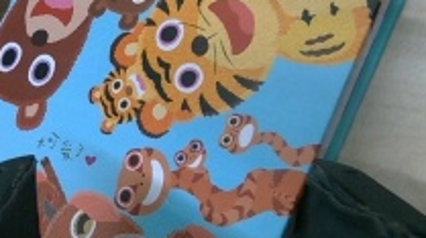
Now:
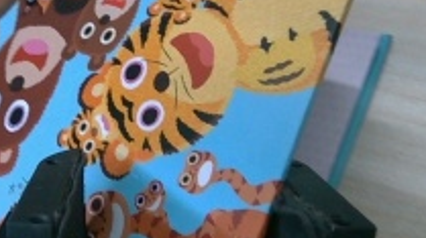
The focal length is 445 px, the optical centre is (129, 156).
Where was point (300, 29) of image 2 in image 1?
moved
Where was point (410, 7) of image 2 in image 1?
out of view
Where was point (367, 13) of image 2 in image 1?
out of view
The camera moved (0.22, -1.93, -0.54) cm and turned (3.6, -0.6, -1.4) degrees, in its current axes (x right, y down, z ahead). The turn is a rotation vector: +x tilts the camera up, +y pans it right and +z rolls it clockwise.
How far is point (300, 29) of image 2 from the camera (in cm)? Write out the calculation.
Match in image 1: it moved, so can't triangulate
Depth by eye ≈ 8.6 cm
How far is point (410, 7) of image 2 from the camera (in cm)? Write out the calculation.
Match in image 1: out of view, so can't triangulate
Depth by eye ≈ 13.5 cm
